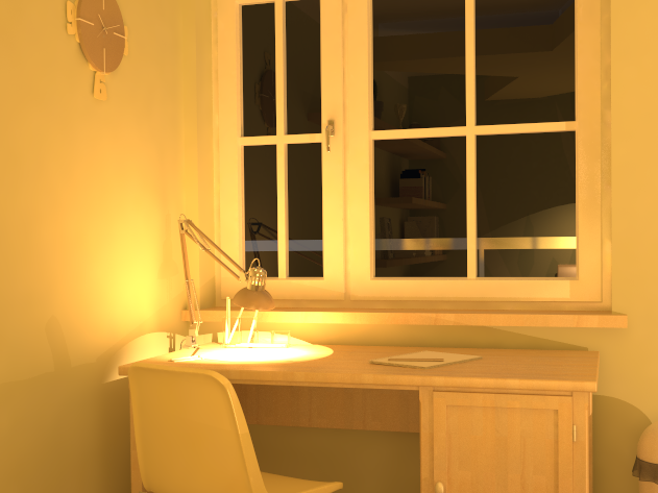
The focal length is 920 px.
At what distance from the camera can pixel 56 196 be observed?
2.68 meters

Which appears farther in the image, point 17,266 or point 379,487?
point 379,487

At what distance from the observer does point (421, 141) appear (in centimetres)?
339

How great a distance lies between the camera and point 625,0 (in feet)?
9.97

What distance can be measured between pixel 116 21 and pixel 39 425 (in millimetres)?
1297

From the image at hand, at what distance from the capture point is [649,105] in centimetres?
302

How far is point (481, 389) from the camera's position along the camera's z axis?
2.51m

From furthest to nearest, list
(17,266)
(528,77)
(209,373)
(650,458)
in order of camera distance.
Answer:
1. (528,77)
2. (650,458)
3. (17,266)
4. (209,373)

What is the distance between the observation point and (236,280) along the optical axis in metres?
3.58

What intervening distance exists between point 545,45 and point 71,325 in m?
1.87

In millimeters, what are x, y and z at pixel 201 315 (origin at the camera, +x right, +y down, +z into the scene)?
(-473, 256, 3431)

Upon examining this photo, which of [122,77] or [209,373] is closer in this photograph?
[209,373]

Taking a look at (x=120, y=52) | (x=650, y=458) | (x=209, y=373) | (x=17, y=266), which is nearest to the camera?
(x=209, y=373)

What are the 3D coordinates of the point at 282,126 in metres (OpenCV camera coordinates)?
(-0.18, -0.46, 3.53)

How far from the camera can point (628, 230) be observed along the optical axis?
304 cm

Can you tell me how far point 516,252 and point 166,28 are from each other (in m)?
1.50

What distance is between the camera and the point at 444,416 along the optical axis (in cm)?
252

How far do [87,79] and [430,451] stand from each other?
1518mm

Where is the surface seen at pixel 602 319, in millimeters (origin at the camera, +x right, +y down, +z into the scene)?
(891, 238, 3018)

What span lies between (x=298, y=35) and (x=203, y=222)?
0.79m

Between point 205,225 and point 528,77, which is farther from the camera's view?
point 205,225

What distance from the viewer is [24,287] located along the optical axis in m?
2.53

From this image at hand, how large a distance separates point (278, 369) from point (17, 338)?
0.73 metres
